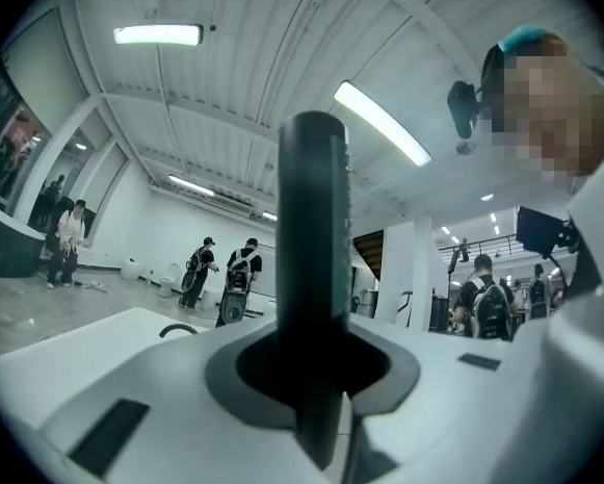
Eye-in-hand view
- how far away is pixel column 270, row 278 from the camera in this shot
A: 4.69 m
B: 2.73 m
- B: 2.73 m
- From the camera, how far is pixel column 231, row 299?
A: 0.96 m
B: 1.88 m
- B: 1.88 m
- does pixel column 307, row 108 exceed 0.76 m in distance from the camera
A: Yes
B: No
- A: Yes
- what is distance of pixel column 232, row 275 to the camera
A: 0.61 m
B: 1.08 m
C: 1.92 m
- C: 1.92 m
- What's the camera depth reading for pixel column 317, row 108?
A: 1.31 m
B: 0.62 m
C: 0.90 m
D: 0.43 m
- A: 1.31 m
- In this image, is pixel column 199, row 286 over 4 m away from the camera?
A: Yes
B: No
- B: No
